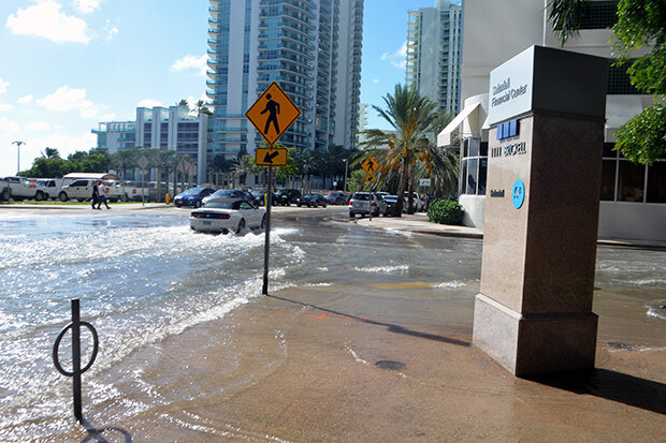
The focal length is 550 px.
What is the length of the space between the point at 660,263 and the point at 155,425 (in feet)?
52.7

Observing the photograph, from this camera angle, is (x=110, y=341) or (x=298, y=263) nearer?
(x=110, y=341)

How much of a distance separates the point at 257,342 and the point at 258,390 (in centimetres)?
151

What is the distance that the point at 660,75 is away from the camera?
9.19 meters

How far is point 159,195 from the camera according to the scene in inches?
1855

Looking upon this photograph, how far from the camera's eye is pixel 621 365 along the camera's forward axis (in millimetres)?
5551

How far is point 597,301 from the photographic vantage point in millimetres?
9234

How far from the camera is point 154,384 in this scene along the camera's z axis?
485 cm

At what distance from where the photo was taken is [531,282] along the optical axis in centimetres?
513

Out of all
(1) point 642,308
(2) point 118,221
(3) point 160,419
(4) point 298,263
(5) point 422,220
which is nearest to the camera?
(3) point 160,419

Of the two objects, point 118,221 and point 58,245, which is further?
point 118,221

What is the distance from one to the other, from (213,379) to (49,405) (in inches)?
52.3

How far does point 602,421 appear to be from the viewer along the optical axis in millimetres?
4160

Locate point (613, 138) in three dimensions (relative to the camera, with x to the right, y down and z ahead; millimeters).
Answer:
(11944, -3517, 23219)

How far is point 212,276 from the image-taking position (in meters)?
10.7

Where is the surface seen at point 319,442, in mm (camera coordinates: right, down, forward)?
(-93, 1528, 3770)

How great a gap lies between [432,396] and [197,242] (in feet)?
41.8

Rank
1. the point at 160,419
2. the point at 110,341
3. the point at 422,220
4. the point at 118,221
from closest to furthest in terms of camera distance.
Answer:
the point at 160,419
the point at 110,341
the point at 118,221
the point at 422,220

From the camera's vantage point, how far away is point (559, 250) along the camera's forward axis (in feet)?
17.0

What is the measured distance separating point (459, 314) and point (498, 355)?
244cm

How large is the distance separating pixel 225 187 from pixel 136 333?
64.6 metres

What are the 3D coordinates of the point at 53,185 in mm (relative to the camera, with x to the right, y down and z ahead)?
(-22757, -2970, 44406)

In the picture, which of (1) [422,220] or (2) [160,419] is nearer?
(2) [160,419]
